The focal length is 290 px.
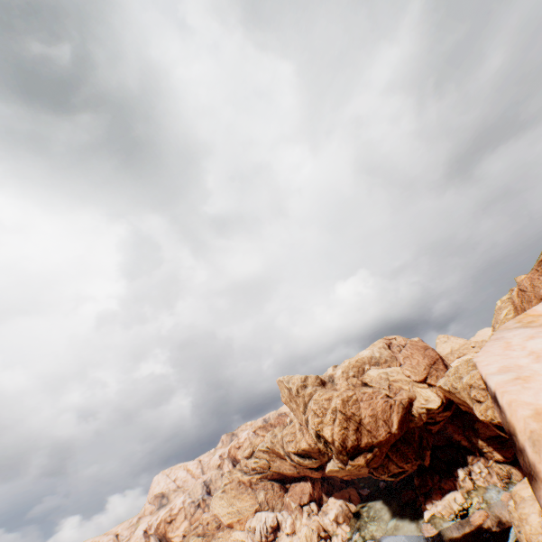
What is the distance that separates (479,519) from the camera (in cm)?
5835

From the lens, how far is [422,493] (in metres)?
70.8

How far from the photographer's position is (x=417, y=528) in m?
66.7

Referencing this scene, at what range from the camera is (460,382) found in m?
60.0

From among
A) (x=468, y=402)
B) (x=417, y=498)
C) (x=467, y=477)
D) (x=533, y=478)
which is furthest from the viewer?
(x=417, y=498)

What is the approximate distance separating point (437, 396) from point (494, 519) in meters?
23.9

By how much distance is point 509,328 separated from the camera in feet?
23.0

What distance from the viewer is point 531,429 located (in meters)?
4.19

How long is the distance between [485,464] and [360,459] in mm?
35566

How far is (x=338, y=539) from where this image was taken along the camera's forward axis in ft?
249

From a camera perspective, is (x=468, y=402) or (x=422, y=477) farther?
(x=422, y=477)

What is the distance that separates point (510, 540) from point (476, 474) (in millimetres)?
25365

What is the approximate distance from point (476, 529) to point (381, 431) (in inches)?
940

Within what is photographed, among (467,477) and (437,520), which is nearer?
(437,520)

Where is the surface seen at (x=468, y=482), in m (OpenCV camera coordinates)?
(48.77, 52.06, 68.75)

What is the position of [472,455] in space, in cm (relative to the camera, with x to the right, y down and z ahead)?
(5242, 4796, 7265)

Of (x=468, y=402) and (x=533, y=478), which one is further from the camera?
(x=468, y=402)

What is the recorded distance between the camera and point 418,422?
2698 inches

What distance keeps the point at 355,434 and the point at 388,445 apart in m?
8.02

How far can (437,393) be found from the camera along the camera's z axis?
71.3 meters

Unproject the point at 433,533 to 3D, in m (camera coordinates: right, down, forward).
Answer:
(36.31, 58.25, 62.21)

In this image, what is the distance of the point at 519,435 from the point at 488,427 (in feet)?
310

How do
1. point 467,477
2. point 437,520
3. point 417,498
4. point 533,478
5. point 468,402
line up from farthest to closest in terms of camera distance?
point 417,498, point 467,477, point 437,520, point 468,402, point 533,478
